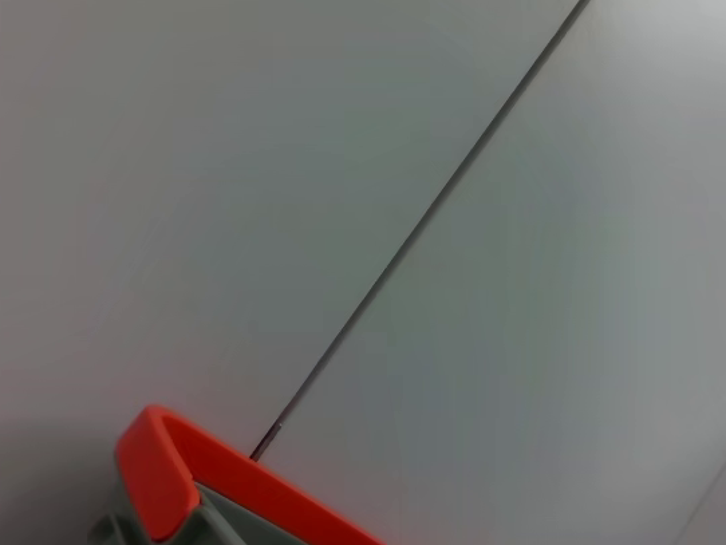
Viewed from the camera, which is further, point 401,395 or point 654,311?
point 654,311

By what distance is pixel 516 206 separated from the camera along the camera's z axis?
1.817 feet

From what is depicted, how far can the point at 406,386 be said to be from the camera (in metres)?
0.54

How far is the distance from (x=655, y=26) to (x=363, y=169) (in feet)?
0.83

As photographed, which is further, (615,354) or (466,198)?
(615,354)

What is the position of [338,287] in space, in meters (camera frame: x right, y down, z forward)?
(-0.015, 0.009, 0.496)

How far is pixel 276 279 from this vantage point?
1.557 feet

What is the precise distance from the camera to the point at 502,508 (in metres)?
0.60

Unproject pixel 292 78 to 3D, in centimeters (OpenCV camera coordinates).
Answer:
(-4.0, -10.9, 45.9)

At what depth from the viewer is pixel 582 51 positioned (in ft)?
1.83

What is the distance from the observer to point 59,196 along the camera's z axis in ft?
1.34

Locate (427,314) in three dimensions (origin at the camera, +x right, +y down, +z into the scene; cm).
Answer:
(4.2, 2.7, 53.3)

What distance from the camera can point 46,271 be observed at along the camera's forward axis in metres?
0.41

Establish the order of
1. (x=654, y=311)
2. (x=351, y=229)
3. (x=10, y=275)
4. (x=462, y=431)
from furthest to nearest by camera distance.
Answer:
(x=654, y=311) > (x=462, y=431) > (x=351, y=229) > (x=10, y=275)

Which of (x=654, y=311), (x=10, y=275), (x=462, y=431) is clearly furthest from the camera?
(x=654, y=311)

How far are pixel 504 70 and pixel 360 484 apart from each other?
0.28m

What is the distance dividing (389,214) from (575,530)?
308mm

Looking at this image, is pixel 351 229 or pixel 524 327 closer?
pixel 351 229

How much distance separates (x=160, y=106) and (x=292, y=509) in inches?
9.52

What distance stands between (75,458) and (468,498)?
276mm

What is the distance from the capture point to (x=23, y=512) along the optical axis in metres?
0.43

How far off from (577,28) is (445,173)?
0.14 metres

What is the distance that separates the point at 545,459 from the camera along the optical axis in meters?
0.61
